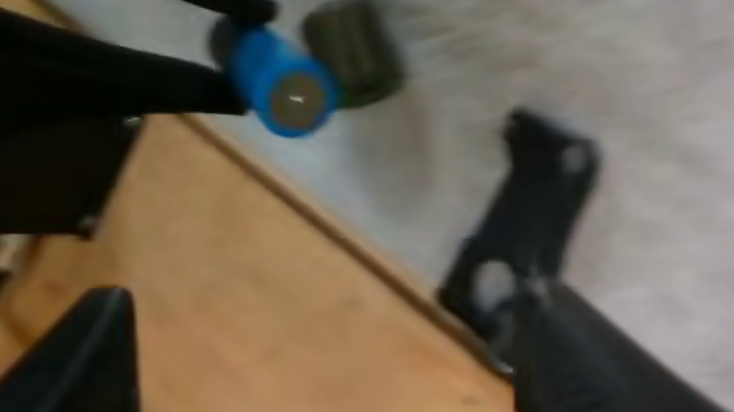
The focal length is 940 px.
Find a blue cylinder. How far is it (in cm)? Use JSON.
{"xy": [284, 84], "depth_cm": 20.7}
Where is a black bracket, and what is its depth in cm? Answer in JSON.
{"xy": [521, 236], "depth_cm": 38.2}
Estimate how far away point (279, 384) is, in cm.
46.3
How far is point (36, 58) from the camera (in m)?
0.223
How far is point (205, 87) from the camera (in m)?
0.244
